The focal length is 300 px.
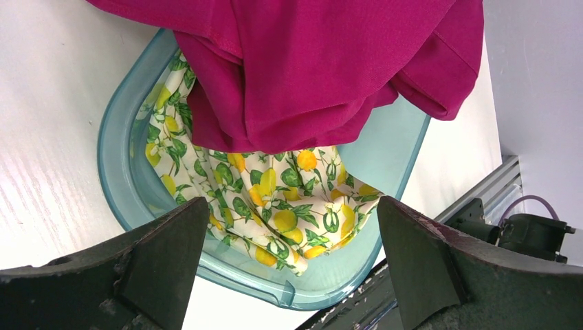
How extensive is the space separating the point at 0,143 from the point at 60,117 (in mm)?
37

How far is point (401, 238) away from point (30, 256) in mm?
246

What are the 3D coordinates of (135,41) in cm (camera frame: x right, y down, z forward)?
(-12.9, -10.0, 23.6)

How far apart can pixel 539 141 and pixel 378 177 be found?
0.527 meters

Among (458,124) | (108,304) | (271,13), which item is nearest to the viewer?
(108,304)

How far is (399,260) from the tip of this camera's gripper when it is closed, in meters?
0.057

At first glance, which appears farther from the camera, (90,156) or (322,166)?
(322,166)

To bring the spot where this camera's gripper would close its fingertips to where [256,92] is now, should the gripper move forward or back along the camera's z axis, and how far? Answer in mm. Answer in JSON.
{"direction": "forward", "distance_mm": 54}

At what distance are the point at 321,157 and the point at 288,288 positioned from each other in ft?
0.445

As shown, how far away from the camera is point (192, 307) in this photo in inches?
10.66

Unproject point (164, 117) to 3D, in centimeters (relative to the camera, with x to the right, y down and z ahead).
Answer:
(-10.5, -3.9, 23.5)

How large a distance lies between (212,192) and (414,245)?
0.620 feet

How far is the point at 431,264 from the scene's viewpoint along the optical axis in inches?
3.58

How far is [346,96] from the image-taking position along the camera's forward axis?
21.8 centimetres

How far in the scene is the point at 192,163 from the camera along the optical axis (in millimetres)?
254

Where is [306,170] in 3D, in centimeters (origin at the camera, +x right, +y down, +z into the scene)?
(1.0, 0.4, 29.9)

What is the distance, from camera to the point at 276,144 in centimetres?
23.5

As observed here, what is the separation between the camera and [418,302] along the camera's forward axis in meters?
0.101

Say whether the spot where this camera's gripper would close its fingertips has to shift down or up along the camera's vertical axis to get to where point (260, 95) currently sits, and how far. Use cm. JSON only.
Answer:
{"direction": "up", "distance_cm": 6.7}

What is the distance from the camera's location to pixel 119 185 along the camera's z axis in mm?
229

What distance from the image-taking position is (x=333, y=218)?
0.870 ft

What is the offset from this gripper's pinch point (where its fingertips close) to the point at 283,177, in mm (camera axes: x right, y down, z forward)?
(-10, -7, 143)

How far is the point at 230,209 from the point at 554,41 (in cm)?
68.0

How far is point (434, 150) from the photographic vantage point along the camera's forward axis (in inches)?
18.97

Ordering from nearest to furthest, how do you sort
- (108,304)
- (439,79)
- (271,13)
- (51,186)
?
(108,304)
(271,13)
(51,186)
(439,79)

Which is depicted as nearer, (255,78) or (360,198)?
(255,78)

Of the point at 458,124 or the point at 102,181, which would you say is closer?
the point at 102,181
